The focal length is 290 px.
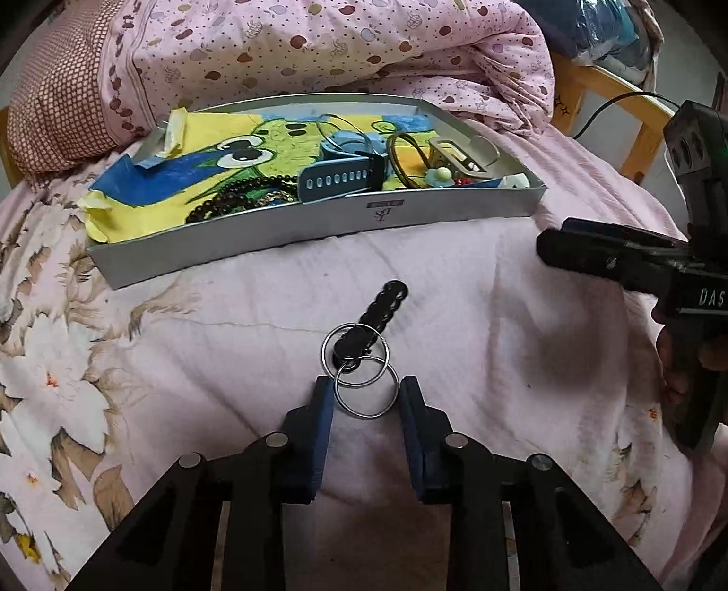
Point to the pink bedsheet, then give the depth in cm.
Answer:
[480,300], 15.4 cm

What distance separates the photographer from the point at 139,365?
10.4 cm

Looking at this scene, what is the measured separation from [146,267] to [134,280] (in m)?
0.014

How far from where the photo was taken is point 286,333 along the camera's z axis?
127mm

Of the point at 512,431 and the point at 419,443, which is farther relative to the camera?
the point at 512,431

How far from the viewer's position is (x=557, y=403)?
0.116 metres

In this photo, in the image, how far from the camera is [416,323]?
14.0 cm

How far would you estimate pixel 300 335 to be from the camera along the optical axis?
12.7cm

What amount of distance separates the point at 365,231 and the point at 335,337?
0.245ft

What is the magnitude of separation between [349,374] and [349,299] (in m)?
0.039

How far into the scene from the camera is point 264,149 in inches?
9.91

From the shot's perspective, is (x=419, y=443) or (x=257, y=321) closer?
(x=419, y=443)

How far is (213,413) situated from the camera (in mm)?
98

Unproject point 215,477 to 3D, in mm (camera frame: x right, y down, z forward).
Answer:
(-41, 49, 60)

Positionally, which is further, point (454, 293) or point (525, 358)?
point (454, 293)

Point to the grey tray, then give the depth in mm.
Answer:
(314, 219), 155 mm

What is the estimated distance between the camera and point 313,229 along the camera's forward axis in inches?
6.33

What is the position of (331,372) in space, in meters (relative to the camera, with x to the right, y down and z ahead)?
(-0.014, 0.033, 0.119)

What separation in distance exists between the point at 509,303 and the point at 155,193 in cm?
28.0
